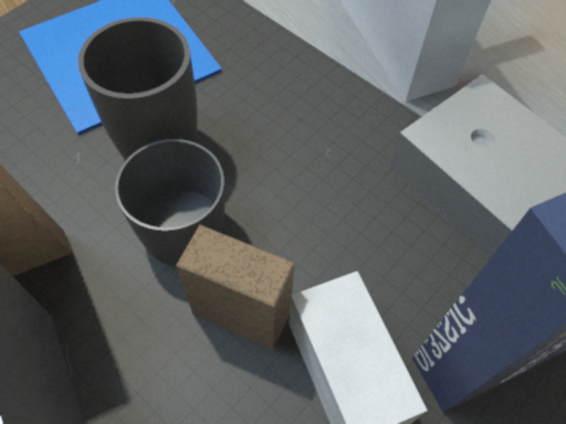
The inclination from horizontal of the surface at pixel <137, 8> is 0°.
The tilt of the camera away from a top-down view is 30°.
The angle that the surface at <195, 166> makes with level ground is 86°.
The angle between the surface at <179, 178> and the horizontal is 84°.
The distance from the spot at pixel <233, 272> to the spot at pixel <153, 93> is 9.8 centimetres.
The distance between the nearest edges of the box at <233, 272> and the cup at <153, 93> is 6.8 centimetres.
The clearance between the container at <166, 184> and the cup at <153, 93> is 0.7 centimetres.
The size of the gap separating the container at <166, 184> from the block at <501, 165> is 10.5 centimetres.
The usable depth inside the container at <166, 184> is 4.4 centimetres.
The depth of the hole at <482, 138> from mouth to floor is 0.6 centimetres.
